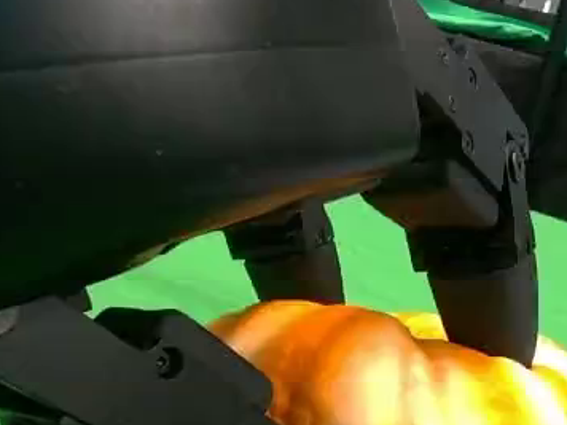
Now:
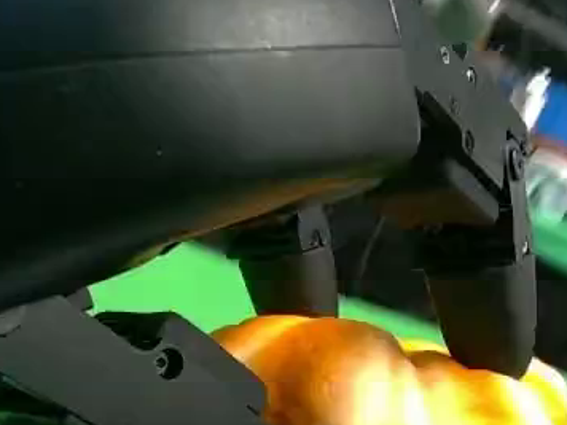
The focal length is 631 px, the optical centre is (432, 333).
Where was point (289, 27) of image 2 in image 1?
moved
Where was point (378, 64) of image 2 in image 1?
moved
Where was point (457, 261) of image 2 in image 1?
moved
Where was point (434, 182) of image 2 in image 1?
on the gripper
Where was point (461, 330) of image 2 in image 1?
moved
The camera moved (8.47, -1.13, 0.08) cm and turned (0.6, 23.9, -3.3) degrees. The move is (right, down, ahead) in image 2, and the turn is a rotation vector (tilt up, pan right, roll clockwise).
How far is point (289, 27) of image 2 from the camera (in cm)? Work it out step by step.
In image 1: it moved, so can't triangulate
Depth by eye ≈ 7.1 cm
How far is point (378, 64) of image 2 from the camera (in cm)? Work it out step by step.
In image 1: it moved, so can't triangulate
Depth by eye ≈ 8.3 cm
